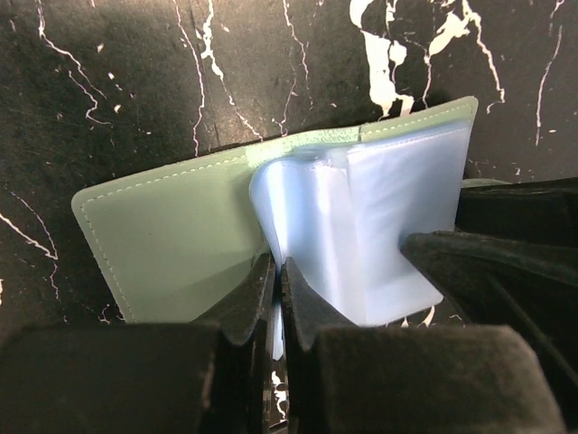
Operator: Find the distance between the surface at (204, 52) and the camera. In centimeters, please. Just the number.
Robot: 10.9
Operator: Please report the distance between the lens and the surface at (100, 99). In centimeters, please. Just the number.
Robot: 10.5
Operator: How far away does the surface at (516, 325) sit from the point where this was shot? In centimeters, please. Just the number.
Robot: 11.2
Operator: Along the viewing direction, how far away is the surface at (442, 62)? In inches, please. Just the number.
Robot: 5.5
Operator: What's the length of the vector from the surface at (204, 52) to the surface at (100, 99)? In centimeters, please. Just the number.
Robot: 3.4
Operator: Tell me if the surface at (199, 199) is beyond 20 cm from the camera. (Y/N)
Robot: N
